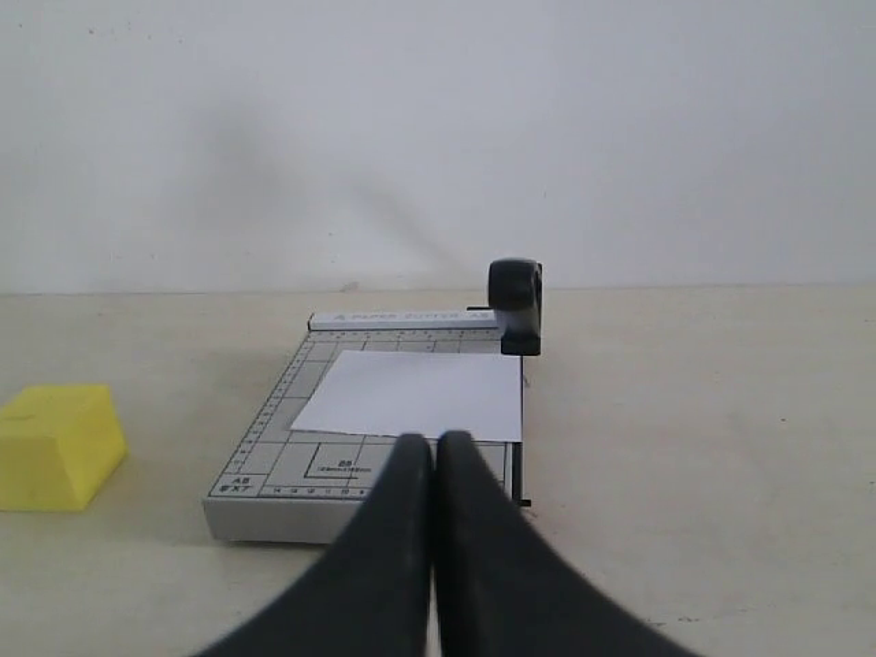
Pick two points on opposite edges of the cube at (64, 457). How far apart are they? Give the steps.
Real size ≈ 8.4 cm
Edges: (64, 385), (64, 511)
Size in the image = 511 - 385 = 126 px
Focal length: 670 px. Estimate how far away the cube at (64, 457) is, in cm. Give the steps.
Distance = focal length * real size / size in the image = 670 * 8.4 / 126 = 44.7 cm
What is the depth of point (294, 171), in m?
0.68
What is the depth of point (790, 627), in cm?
32.5
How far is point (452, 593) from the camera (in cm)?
8.5
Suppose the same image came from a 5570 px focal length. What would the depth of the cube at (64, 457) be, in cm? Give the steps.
Distance = focal length * real size / size in the image = 5570 * 8.4 / 126 = 371.3 cm
